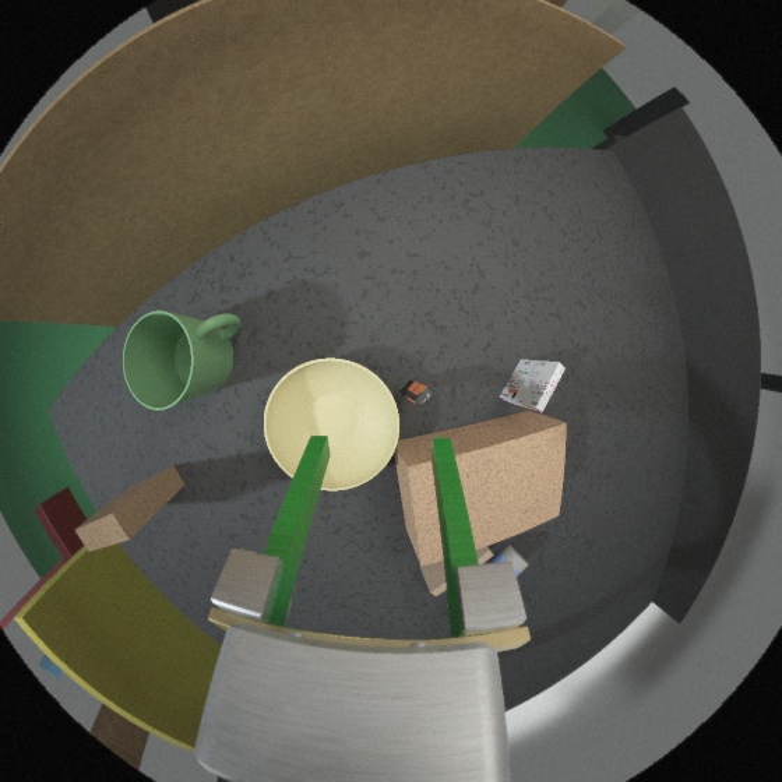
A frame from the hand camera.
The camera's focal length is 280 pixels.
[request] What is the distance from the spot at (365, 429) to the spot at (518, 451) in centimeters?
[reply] 14.6 cm
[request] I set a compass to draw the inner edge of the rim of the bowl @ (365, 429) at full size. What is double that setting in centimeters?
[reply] 11.5 cm
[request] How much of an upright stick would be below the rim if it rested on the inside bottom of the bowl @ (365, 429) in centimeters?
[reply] 3.1 cm
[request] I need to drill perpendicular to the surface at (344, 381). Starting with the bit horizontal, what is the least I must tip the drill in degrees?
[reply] 55 degrees
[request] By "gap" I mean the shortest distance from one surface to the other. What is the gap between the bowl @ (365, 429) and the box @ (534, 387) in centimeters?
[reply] 12.0 cm
